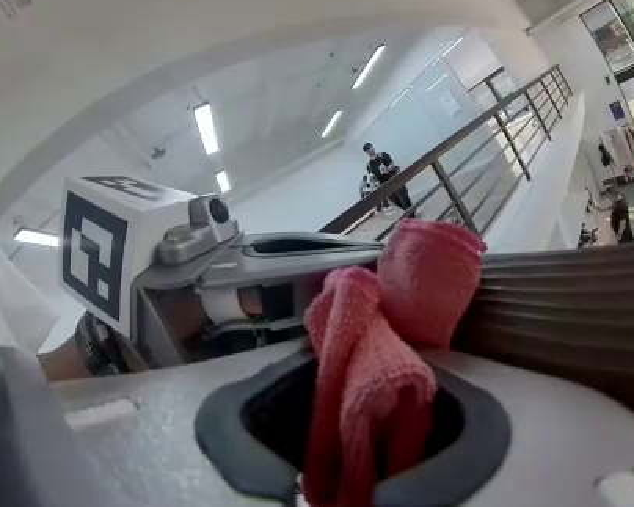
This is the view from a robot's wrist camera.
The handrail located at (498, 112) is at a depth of 1.7 m.
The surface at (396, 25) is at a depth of 1.4 m.
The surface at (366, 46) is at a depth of 3.7 m.
